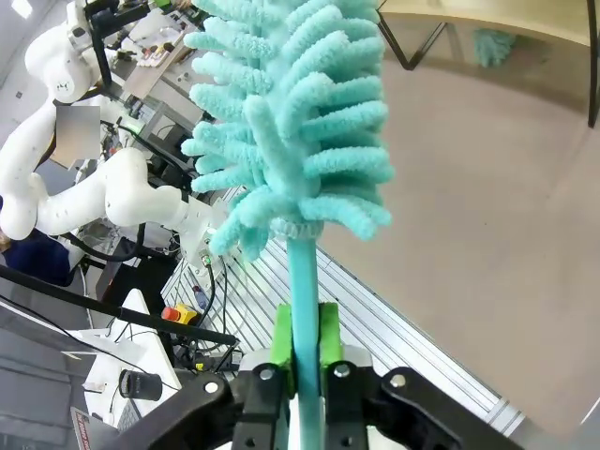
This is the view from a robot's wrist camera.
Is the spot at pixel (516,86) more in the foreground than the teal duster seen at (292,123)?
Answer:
No
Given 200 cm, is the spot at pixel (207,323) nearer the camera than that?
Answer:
Yes
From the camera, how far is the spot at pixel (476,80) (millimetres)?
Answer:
531 mm or so.
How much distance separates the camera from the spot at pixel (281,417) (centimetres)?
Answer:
It's 8.3 cm away.
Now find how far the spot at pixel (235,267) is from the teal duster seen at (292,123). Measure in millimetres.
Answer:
I get 887 mm.
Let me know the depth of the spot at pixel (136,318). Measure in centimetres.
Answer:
It's 52.8 cm away.
